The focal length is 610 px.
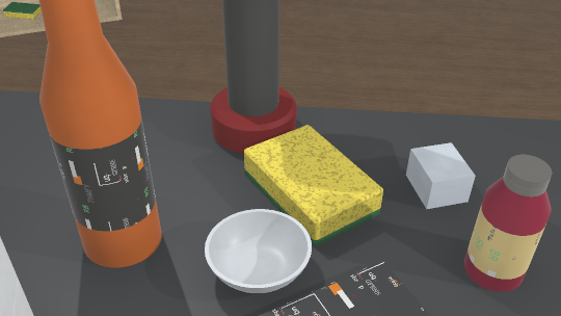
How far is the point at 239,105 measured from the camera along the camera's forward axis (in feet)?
1.850

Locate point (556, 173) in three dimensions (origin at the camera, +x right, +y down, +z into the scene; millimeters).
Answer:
(264, 14, 562)

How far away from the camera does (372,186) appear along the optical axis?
19.74 inches

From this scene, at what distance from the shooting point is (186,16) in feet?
8.110

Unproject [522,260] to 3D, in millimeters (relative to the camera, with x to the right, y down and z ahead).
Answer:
(177, 75, 430)

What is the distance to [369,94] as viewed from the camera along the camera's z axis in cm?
205.2

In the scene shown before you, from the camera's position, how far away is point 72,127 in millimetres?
389

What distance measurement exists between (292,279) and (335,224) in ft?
0.237

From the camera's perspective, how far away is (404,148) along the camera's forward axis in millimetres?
590

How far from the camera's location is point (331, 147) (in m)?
0.542

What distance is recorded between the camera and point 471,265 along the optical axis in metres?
0.458

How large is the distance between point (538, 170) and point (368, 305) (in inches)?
5.97

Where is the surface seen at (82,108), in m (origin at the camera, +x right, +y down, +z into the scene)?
(-0.120, -0.030, 0.383)

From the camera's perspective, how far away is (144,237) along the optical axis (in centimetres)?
46.7
